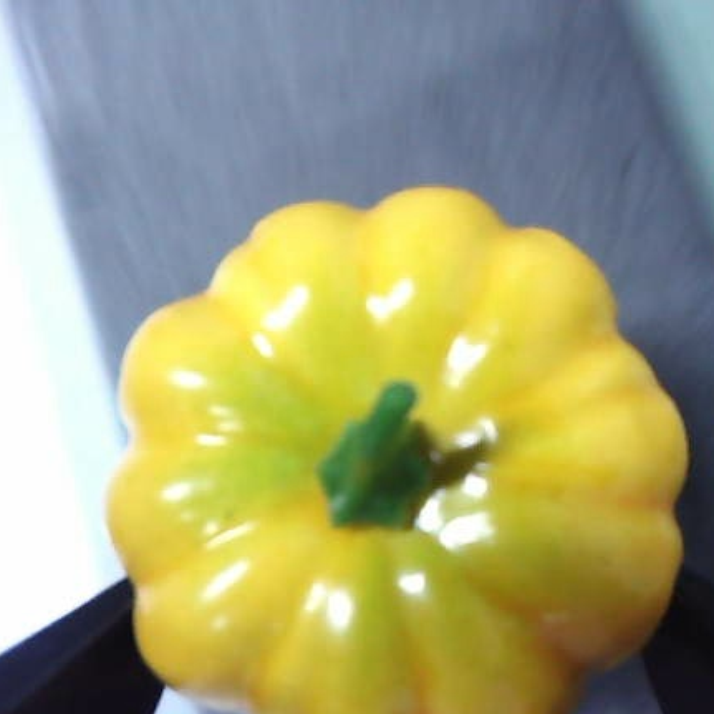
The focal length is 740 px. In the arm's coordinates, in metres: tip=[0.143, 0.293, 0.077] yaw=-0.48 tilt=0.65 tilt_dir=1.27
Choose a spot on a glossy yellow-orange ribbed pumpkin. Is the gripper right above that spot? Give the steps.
Glossy yellow-orange ribbed pumpkin: at (396, 481)
Spot straight below the gripper: (411, 574)
Error right in the image ≈ 0.002 m
Error up in the image ≈ 0.009 m
Image right, in the arm's axes = (cos(yaw), sin(yaw)) = (cos(-0.48), sin(-0.48)) = (0.887, -0.462)
Image up, in the arm's axes = (-sin(yaw), cos(yaw)) = (0.462, 0.887)
Move = error right × image right + error up × image up = 0.002 × (0.887, -0.462) + 0.009 × (0.462, 0.887) = (0.006, 0.007) m
New position = tip + move = (0.143, 0.293) + (0.006, 0.007) = (0.149, 0.300) m
Distance to move = √(0.006² + 0.007²) = 0.009 m
Lined up (within 0.02 m)? 0.009 < 0.02, so yes
